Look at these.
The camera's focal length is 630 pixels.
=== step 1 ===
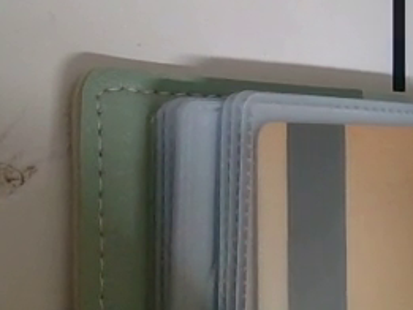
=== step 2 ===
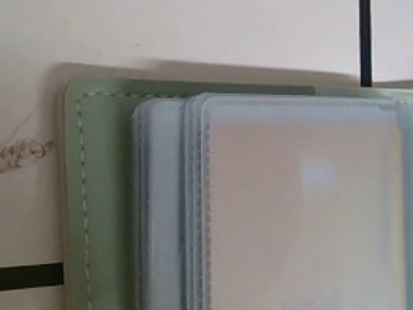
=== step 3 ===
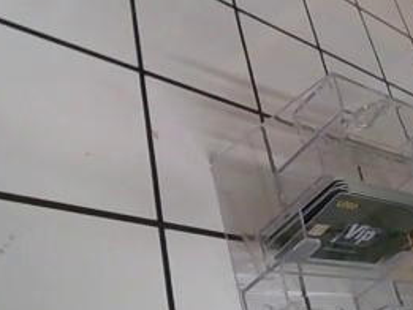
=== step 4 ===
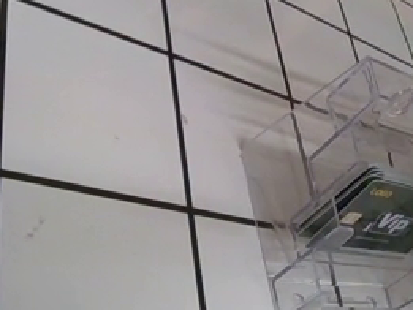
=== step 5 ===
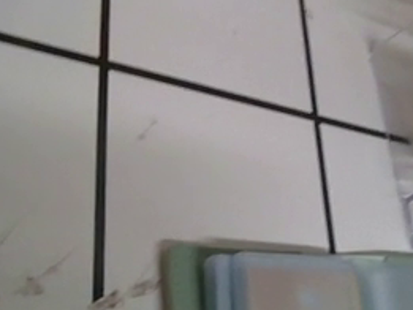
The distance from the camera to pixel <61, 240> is 19.3 cm.
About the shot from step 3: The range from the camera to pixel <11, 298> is 25.2 cm.
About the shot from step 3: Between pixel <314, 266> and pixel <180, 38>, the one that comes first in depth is pixel <314, 266>.
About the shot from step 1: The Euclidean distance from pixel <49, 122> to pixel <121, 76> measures 1.3 cm.
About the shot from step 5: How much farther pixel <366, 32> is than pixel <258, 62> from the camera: 5.0 cm.
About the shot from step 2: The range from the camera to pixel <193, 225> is 11.6 cm.
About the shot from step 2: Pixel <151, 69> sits 12.3 cm from the camera.
